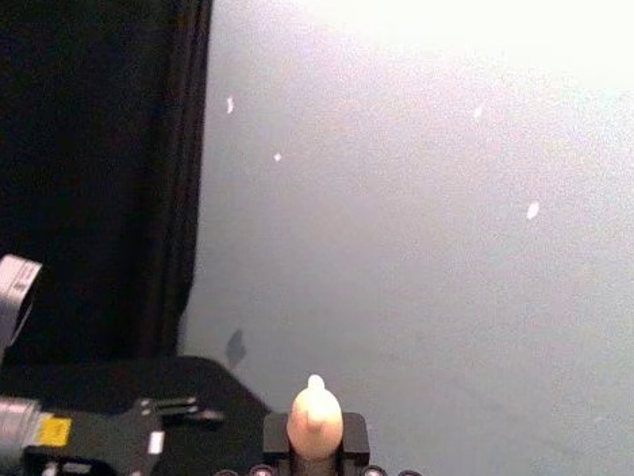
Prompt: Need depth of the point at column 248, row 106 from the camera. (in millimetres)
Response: 893 millimetres

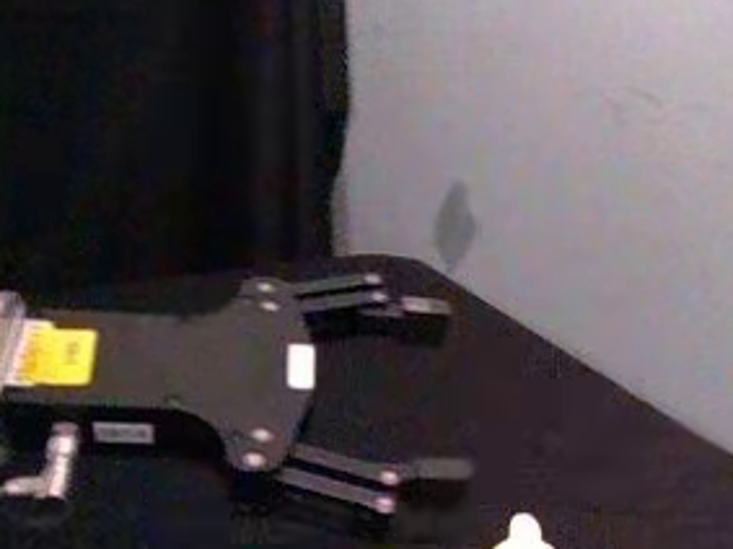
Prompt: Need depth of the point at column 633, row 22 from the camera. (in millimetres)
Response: 587 millimetres

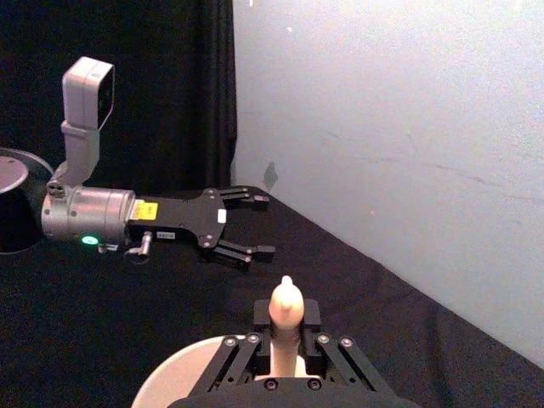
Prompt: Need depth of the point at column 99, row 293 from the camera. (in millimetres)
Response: 427 millimetres

